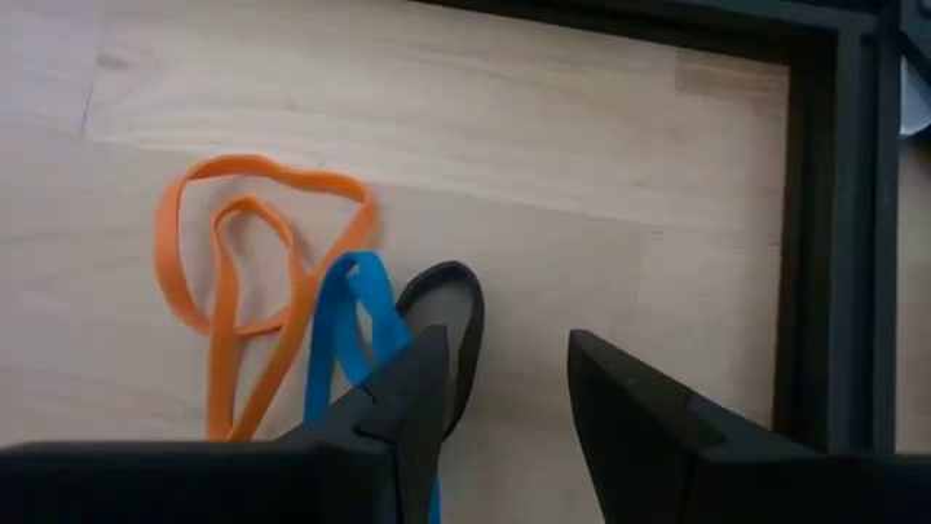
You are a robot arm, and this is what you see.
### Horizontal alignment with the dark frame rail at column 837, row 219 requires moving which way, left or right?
Right

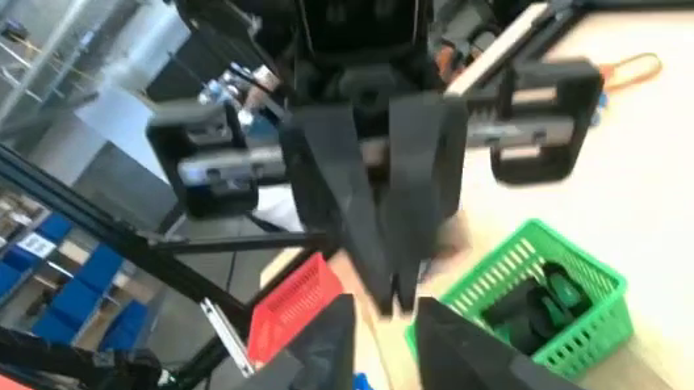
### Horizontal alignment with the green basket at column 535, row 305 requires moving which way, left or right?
Right

